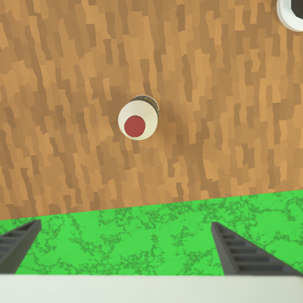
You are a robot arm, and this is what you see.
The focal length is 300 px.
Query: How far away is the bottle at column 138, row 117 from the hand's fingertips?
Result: 298 mm
